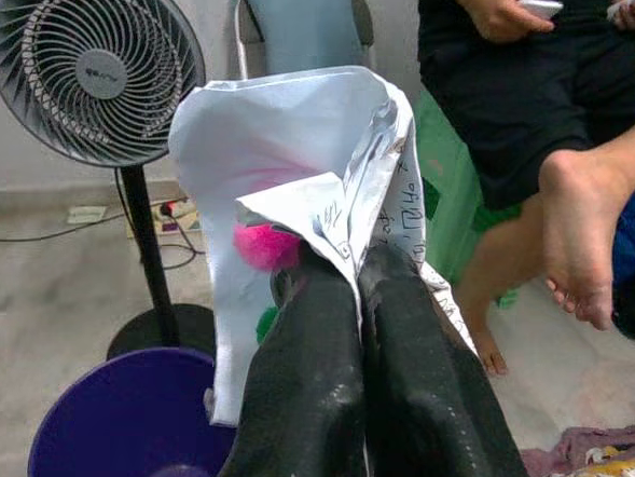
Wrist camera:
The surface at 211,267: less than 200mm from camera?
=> Yes
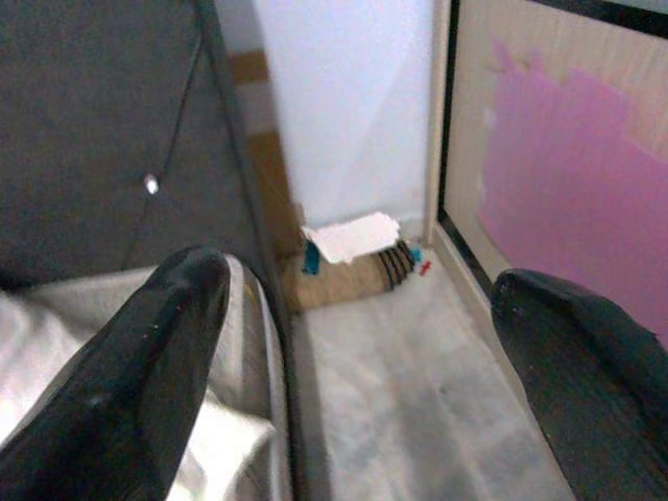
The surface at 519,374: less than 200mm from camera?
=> Yes
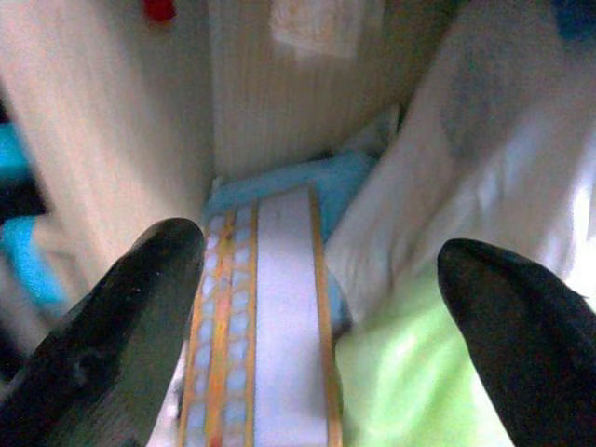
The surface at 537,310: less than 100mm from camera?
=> Yes
